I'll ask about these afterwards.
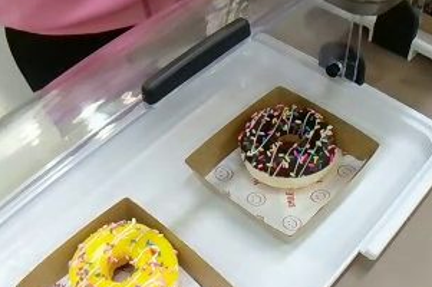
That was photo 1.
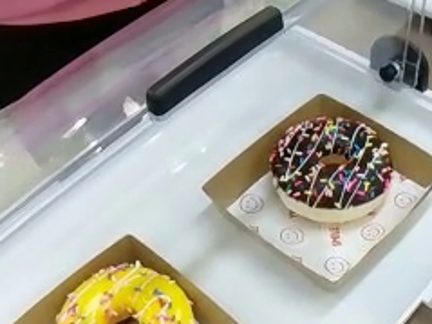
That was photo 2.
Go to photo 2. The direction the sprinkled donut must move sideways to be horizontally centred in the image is left.
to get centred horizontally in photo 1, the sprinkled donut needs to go left.
